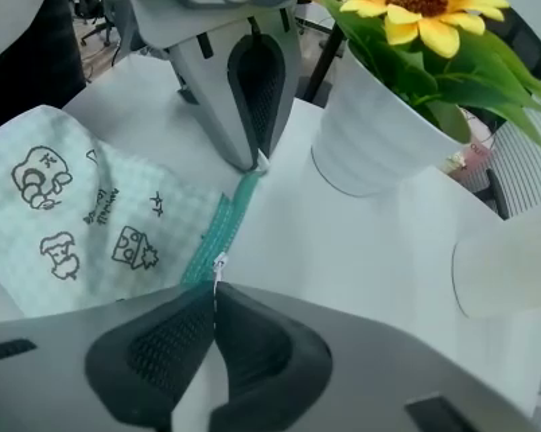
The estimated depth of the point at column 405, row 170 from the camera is 132 millimetres.
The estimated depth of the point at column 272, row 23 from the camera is 93 millimetres.
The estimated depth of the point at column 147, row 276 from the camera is 100 millimetres.
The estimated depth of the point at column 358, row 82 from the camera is 102 millimetres.
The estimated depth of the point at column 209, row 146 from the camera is 162 millimetres.
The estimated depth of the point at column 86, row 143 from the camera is 95 millimetres.
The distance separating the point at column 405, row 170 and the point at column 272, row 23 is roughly 129 millimetres.
